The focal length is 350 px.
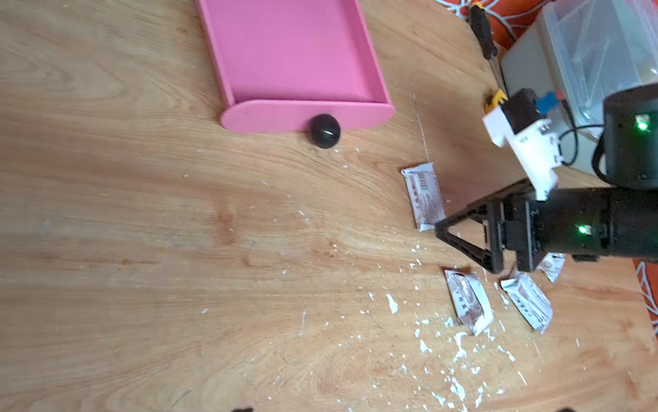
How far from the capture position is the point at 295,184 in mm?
341

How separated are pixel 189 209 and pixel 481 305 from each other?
0.937 ft

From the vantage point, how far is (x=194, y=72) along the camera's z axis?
0.34 metres

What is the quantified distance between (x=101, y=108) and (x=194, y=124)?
0.06 meters

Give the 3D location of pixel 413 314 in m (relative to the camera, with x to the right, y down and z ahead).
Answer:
(0.088, 0.104, 0.344)

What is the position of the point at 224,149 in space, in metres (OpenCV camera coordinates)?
(-0.084, -0.044, 0.322)

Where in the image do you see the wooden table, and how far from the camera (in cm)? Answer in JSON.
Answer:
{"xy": [53, 275], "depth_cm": 24.7}

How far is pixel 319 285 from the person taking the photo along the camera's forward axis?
314mm

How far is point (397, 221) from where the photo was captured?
1.233 ft

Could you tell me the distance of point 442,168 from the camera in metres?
0.44

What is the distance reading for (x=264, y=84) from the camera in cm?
36.1

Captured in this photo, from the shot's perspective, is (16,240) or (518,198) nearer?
(16,240)

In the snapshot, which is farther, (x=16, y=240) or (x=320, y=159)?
(x=320, y=159)

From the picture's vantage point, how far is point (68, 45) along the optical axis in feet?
0.99

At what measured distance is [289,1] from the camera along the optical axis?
15.99 inches

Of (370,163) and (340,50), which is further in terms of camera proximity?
(340,50)

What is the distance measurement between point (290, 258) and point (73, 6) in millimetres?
239

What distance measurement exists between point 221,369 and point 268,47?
0.926 ft
